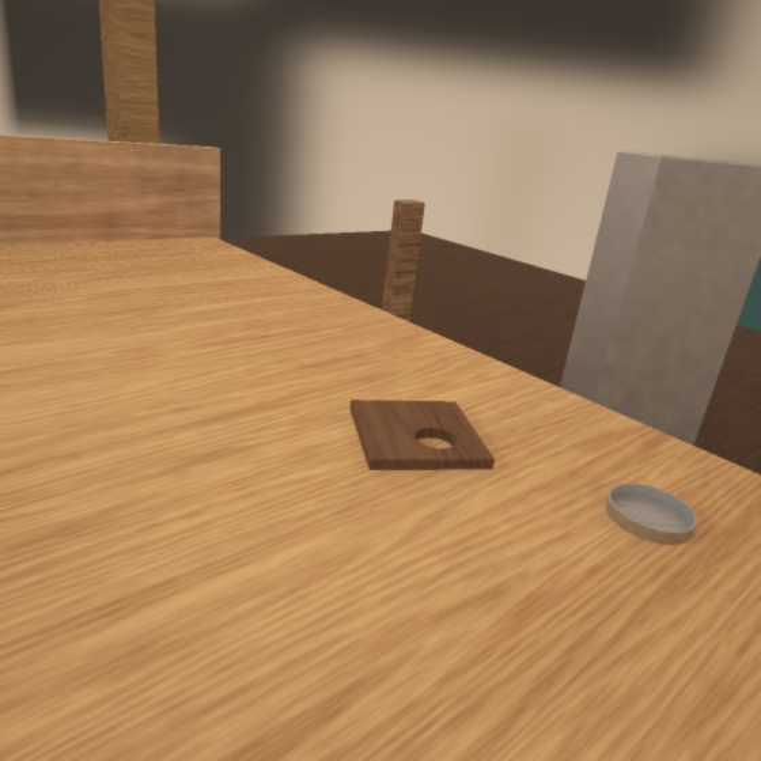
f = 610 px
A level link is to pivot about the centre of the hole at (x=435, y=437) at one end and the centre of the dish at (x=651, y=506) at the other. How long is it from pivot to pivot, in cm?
14.4 cm
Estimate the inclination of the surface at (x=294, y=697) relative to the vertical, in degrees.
90°
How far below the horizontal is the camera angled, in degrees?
23°
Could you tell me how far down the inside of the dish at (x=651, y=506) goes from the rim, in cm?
0.6 cm
